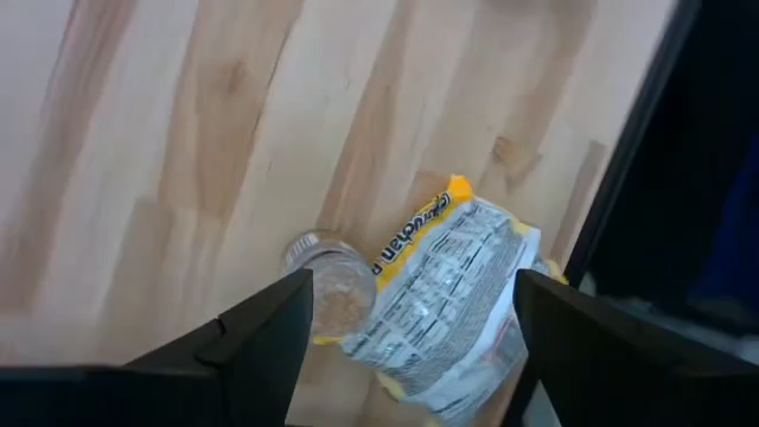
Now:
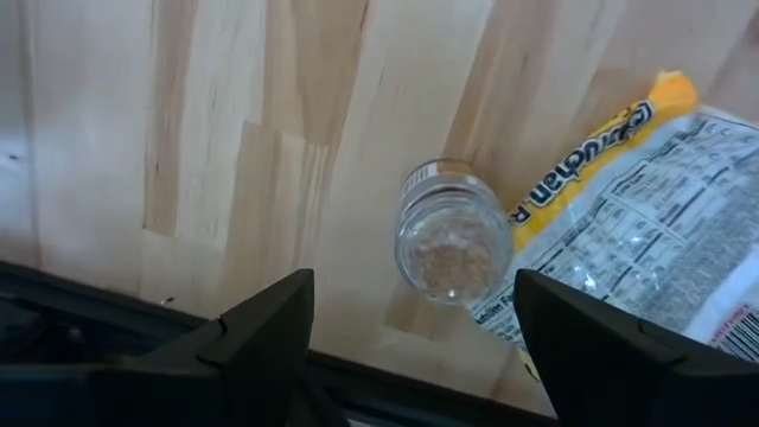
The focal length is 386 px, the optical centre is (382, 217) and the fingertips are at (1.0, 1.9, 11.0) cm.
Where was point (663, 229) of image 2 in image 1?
[463, 273]
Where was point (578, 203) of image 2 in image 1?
[412, 259]
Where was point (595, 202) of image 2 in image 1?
[423, 257]
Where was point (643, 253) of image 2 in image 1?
[453, 289]
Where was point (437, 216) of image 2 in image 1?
[327, 270]
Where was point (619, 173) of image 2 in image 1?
[435, 238]
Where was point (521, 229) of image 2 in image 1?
[378, 279]
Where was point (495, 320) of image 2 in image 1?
[362, 351]
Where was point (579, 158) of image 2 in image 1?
[411, 228]
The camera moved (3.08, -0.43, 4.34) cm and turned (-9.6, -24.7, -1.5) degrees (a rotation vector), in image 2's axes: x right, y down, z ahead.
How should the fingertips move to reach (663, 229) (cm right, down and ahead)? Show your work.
Match in image 1: (463, 273)
Lens distortion: small
With the camera's turn undone = (463, 273) rotated by (9.6, 24.7, 1.5) degrees = (665, 217)
Shift in y = 217 − 229 = -12 px
Pixels from centre = 217 − 217 = 0 px
Depth = (focal length × move down − pixels from centre × move ahead) ÷ shift = (386 × (-0.43) − 0 × 4.34) ÷ (-12) = (-165.98 − 0) ÷ (-12) = -165.98 ÷ (-12) = 13.8 cm
Right of the camera ≈ 10.2 cm
Down from the camera ≈ 0.5 cm
From the fingertips = (right, down, depth) − fingertips = (10.2, 0.5, 13.8) − (1.0, 1.9, 11.0) = (9.2, -1.4, 2.8) cm
Would closing now pinch that exact spot? no
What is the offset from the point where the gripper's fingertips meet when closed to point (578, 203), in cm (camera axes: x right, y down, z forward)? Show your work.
Match in image 1: (412, 259)
Lens distortion: small, but the parallax is too slight for a reliable depth
Depth ≈ 14.3 cm
Right of the camera = (x − centre x) × depth ÷ focal length = (578 − 382) × 14.3 ÷ 386 = 7.3 cm
Down from the camera = (y − centre y) × depth ÷ focal length = (203 − 217) × 14.3 ÷ 386 = -0.5 cm
From the fingertips = (right, down, depth) − fingertips = (7.3, -0.5, 14.3) − (1.0, 1.9, 11.0) = (6.3, -2.4, 3.3) cm
Would closing now pinch that exact spot? no
